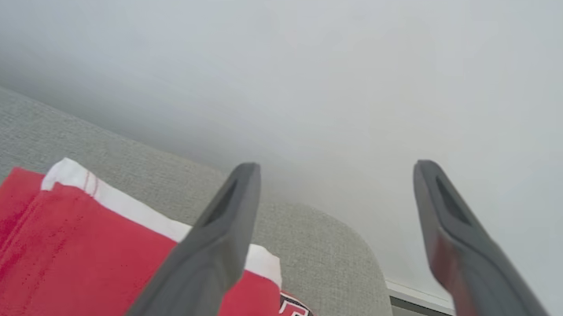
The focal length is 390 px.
Q: Report the depth value at point (97,159). Give it in mm.
A: Somewhere near 311 mm.
Q: Judging from the image, how far is point (275,56) from point (383,26) in mm?
A: I get 108 mm.
Q: Give the depth of point (294,47) relative to the camera. Give it in mm.
A: 378 mm or so.
